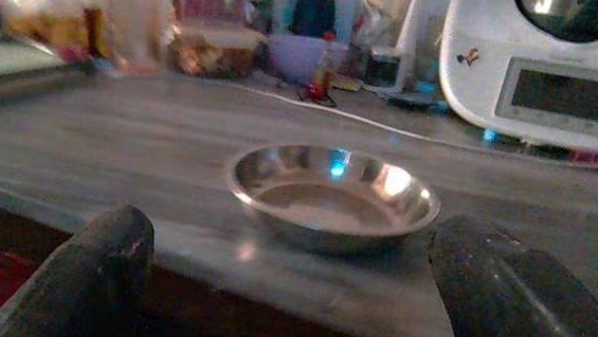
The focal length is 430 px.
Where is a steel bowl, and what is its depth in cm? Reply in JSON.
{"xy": [331, 193], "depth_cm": 29.7}
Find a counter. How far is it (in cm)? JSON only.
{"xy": [132, 137], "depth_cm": 38.5}
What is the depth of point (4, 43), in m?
0.58
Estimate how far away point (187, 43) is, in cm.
61.6
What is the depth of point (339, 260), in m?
0.23
